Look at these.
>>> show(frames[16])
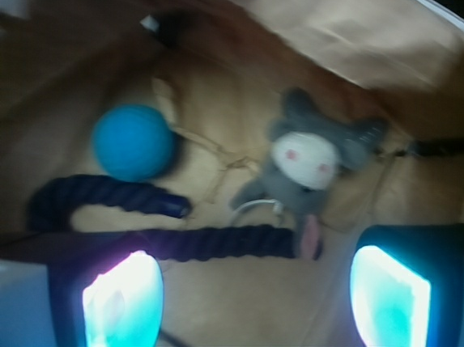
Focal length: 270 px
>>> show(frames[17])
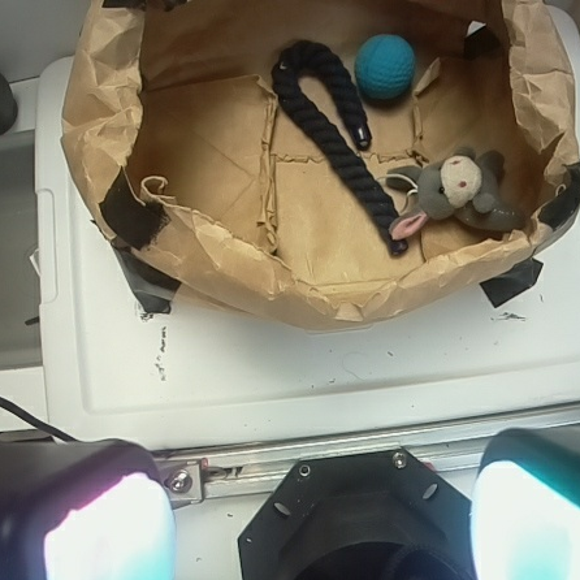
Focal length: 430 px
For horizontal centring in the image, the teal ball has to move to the left.
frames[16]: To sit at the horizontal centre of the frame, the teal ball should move right.
